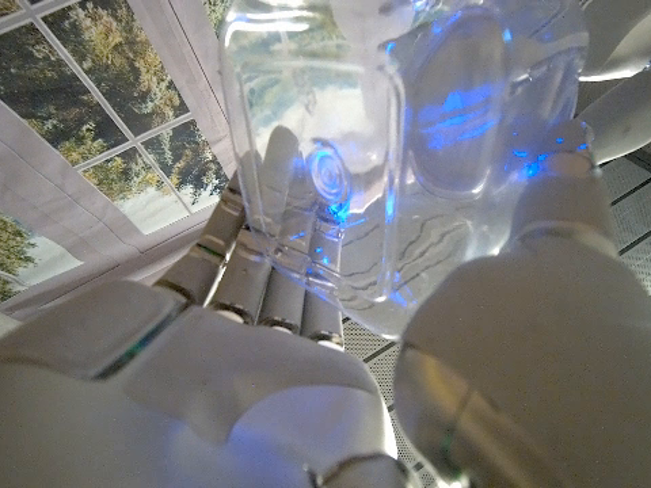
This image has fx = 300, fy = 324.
Which one's nearer, the spot at pixel (31, 38) or the spot at pixel (231, 167)?
(1) the spot at pixel (231, 167)
(2) the spot at pixel (31, 38)
(2)

Compute the depth of the spot at pixel (44, 34) in camera coordinates.
(1) 1.8 inches
(2) 3.7 inches
(3) 16.9 inches
(4) 8.0 inches
(3)

The spot at pixel (35, 237) nearer to the lens than the spot at pixel (623, 221)?
(1) No
(2) Yes
(2)

What depth does the camera see the spot at pixel (113, 220) at?
(1) 25.9 inches
(2) 17.2 inches
(3) 38.9 inches
(1)

Give the 3D distance separating the spot at pixel (231, 167) and the spot at pixel (113, 220).
(1) 41.6 inches
(2) 10.7 inches
(3) 21.1 inches
(4) 81.9 inches
(2)

In this photo, does the spot at pixel (141, 100) lie less than 10 inches from the point the shot was taken from?
(1) No
(2) Yes
(1)

